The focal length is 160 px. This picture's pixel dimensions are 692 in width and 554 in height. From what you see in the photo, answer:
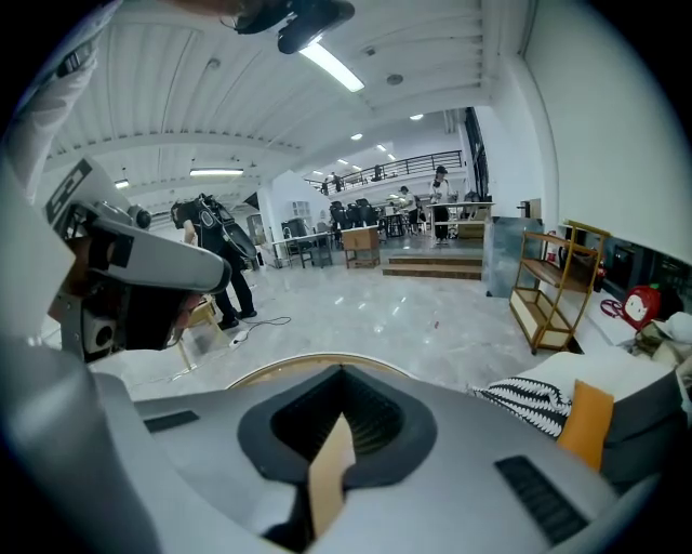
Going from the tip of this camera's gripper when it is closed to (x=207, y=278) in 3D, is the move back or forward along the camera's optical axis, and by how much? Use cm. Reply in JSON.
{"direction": "back", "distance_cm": 2.4}

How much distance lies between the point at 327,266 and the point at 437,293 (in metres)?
2.547

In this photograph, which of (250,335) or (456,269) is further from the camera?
(456,269)

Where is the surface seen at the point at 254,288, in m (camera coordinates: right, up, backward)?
(-1.759, -0.100, -2.902)

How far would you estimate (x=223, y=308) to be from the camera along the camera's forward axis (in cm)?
154.3

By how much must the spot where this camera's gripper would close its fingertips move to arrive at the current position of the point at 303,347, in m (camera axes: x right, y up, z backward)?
(-0.316, -0.432, -1.054)

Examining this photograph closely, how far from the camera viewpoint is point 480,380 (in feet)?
2.072

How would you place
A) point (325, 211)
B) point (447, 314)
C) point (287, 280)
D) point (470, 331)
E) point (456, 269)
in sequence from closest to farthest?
point (470, 331)
point (447, 314)
point (456, 269)
point (287, 280)
point (325, 211)

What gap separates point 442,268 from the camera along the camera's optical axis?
6.913ft

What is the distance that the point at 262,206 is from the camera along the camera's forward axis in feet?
13.897

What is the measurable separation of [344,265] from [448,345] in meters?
2.837

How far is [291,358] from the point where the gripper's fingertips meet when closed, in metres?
0.415

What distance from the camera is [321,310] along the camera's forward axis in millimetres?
1714

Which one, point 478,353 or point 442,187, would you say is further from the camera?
point 442,187

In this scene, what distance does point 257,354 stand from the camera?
1.127 m

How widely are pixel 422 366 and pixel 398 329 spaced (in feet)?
1.293

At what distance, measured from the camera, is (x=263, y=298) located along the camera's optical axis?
234.6 cm

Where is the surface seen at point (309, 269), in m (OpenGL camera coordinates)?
(-0.838, 0.299, -3.677)

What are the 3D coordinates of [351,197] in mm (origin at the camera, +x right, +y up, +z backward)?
(169, 2672, -4768)

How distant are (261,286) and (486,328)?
338.3 cm

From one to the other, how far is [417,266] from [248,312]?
2392mm

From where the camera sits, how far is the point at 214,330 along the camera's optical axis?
154.0cm

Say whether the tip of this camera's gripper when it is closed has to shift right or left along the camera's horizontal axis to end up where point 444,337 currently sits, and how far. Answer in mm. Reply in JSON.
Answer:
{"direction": "right", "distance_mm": 691}

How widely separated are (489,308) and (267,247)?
195.60 inches

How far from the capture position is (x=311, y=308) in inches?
70.04

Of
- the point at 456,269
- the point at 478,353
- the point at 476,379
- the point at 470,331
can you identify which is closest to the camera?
the point at 476,379

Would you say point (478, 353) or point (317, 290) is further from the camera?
point (317, 290)
